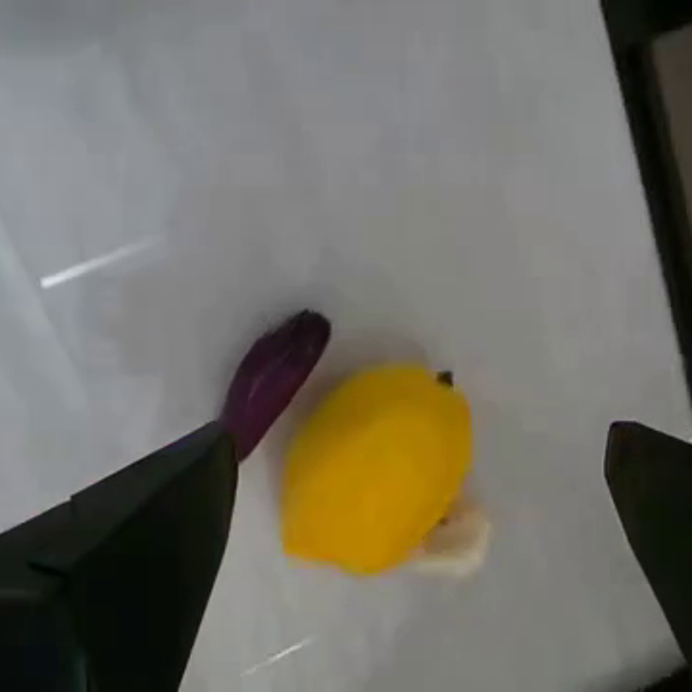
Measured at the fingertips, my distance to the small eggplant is 84 mm.
